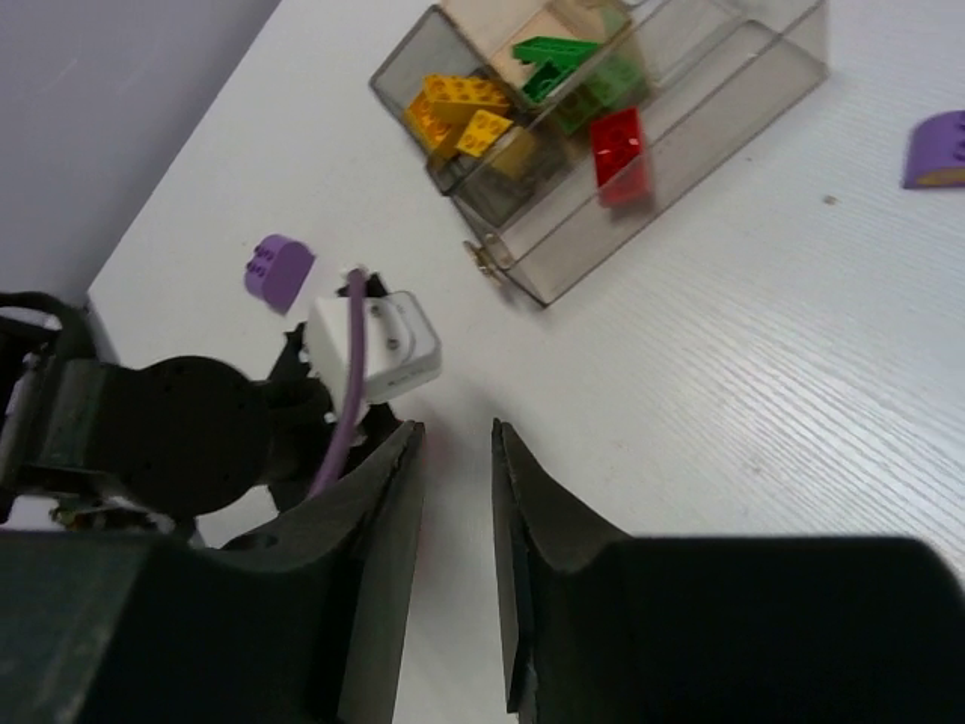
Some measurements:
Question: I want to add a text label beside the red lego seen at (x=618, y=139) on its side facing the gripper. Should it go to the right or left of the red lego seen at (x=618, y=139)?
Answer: Left.

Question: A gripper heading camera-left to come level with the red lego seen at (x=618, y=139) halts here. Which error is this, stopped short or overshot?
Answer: Overshot.

